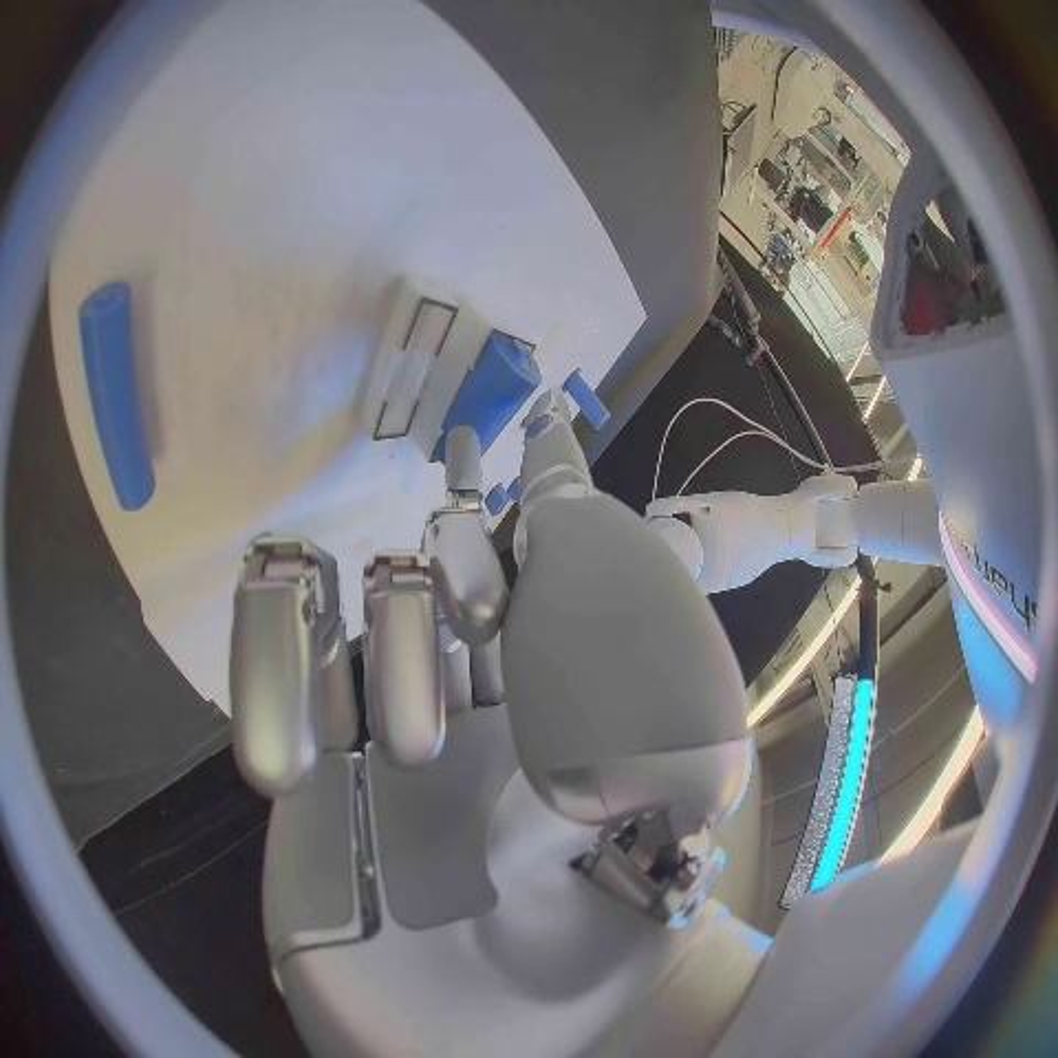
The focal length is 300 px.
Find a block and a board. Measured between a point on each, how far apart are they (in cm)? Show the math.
Block: pixel (494, 391), depth ≈ 12.6 cm
Board: pixel (419, 369), depth ≈ 10.8 cm
Gap across the image ≈ 2.9 cm
Depth gap = 12.6 − 10.8 = 1.8 cm
Total distance = √(gap across the image² + depth gap²) = √(2.9² + 1.8²) = 3.4 cm
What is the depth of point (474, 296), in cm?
11.4
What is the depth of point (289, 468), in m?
0.102
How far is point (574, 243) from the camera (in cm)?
12.8
